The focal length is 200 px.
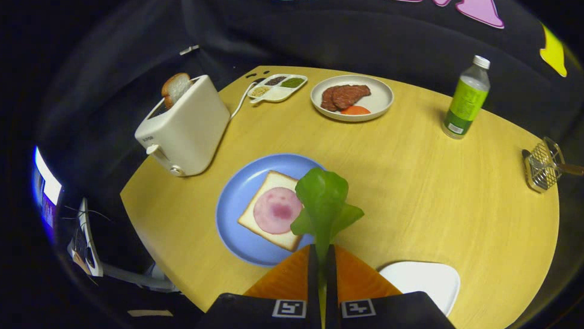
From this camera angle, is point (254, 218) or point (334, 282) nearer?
point (334, 282)

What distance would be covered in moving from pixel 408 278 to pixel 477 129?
42.8cm

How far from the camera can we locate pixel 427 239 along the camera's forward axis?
0.722ft

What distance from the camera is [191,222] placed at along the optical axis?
1.146 feet

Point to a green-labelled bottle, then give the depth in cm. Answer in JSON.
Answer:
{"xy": [467, 98], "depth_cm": 23.3}

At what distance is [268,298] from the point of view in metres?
0.069

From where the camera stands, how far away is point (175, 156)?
0.356 m

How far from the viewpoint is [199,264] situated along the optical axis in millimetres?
288

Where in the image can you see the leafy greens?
(324, 202)

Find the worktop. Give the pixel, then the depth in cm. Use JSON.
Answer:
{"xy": [446, 200], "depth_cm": 24.7}

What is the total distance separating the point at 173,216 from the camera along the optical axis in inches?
14.62

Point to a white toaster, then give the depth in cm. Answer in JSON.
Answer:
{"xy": [185, 127], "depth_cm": 34.3}

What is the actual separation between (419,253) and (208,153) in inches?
17.83

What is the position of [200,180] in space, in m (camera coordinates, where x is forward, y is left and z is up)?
(0.413, 0.208, -0.038)

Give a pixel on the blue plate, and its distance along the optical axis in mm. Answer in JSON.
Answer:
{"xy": [235, 212], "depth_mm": 317}

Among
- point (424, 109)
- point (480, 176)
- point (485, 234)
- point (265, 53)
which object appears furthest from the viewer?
point (265, 53)

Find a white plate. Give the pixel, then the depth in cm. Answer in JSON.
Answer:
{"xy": [380, 105], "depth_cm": 41.8}

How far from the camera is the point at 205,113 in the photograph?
0.405m

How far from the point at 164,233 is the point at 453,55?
0.905 m

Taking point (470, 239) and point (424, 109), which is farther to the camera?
point (424, 109)

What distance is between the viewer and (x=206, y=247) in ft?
1.007

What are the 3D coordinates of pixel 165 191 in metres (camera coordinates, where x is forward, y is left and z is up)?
(0.425, 0.328, -0.073)

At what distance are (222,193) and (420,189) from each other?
336 millimetres
